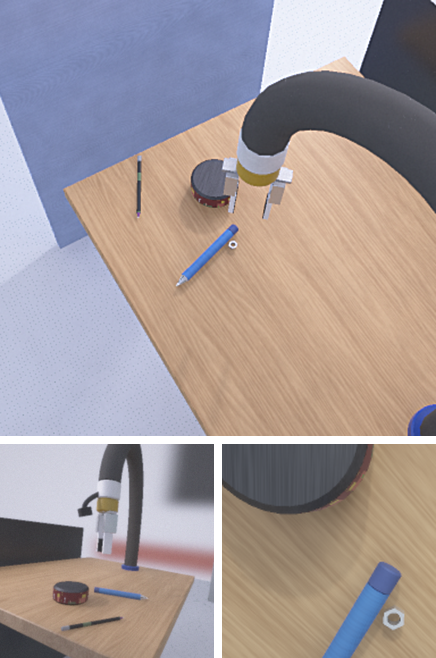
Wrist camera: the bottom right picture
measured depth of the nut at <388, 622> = 21cm.
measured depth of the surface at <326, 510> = 21cm.
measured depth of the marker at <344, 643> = 20cm.
